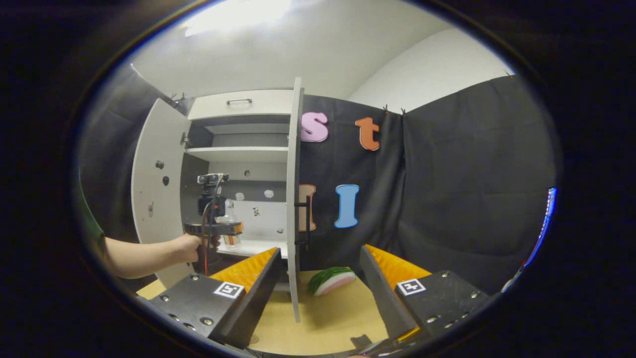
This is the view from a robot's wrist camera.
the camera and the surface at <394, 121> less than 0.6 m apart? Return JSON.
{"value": false}
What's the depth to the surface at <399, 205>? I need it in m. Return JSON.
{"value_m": 1.033}
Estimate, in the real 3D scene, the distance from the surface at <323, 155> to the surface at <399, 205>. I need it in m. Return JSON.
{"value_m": 0.668}
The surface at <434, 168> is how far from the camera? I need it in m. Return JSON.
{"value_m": 0.831}
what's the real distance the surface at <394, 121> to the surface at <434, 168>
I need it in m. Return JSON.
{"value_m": 0.559}
